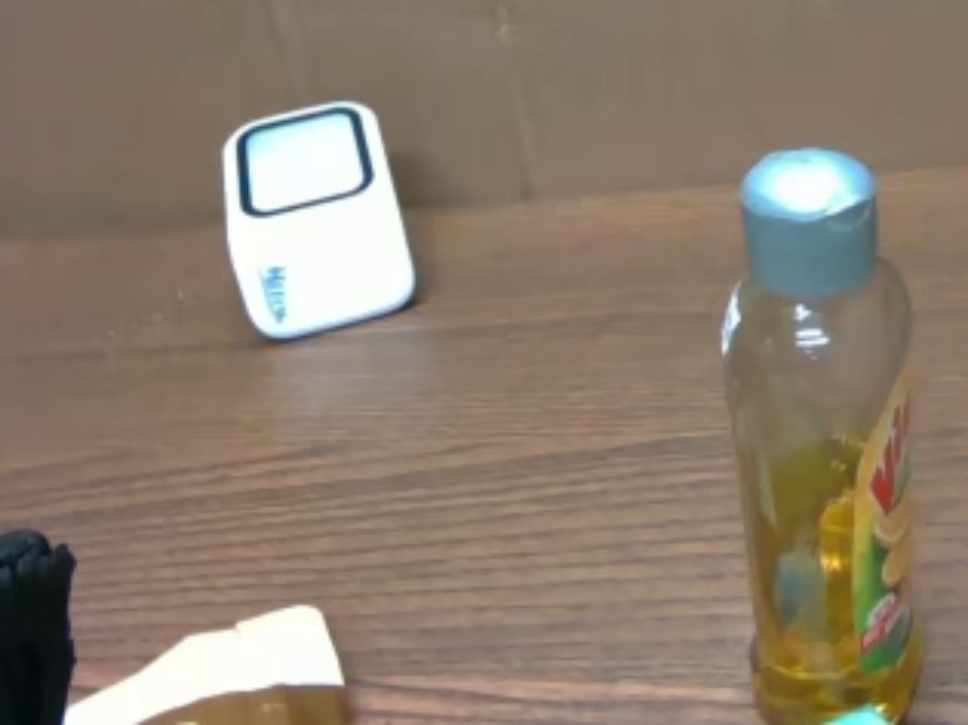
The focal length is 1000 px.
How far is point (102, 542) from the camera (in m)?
0.405
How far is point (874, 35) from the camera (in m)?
0.579
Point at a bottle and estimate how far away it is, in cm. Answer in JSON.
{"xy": [822, 305], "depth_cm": 22.8}
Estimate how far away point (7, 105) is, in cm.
70.3
